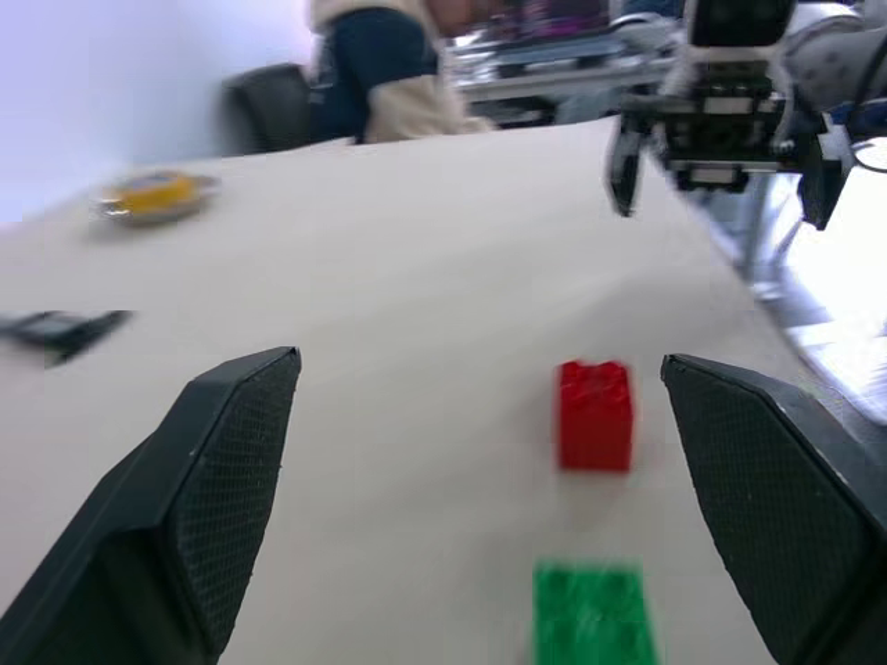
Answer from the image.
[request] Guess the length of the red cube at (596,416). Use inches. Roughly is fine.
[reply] 2 in or so.
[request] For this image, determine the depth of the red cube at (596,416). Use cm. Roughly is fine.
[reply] Estimated at 23 cm.
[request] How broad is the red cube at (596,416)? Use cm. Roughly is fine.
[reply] About 3 cm.
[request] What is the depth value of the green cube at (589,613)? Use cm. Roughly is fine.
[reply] Depth: 15 cm.
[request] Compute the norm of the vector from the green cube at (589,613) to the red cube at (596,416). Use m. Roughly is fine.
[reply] That's roughly 0.09 m.
